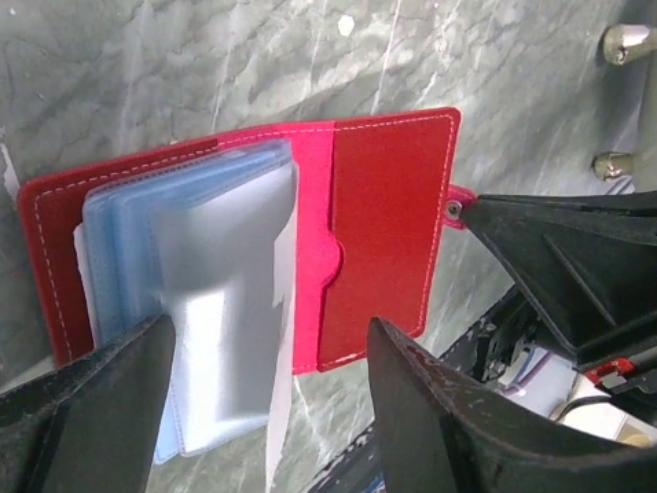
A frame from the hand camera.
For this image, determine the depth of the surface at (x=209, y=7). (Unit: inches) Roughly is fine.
About 6 in
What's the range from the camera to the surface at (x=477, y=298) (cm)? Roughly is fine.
About 38 cm
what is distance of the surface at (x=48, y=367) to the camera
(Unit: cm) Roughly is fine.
About 14 cm
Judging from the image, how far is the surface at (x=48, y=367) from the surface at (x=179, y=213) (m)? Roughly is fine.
About 0.06 m
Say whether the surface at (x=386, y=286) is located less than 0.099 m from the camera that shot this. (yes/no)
No
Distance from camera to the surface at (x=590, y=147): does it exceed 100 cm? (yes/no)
No
